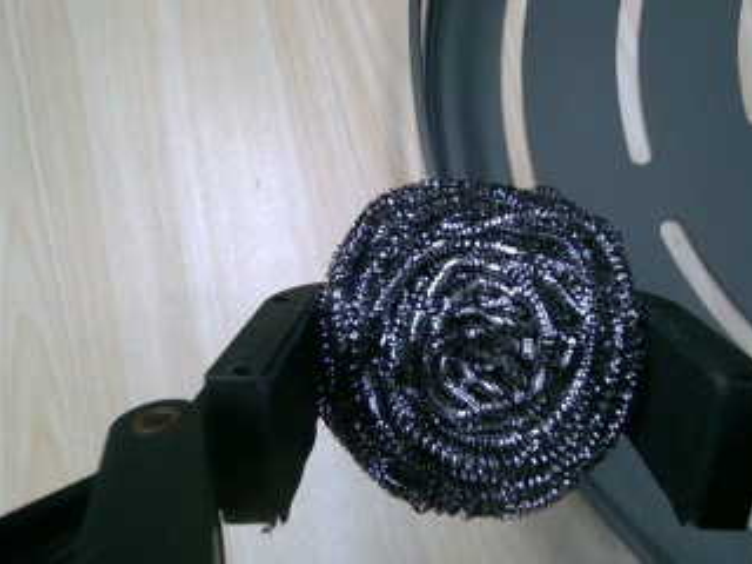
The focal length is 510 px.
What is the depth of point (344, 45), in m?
0.193
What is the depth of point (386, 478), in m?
0.070
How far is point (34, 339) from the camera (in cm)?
19.4
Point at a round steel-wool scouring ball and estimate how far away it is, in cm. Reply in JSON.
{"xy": [482, 337], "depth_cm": 6.5}
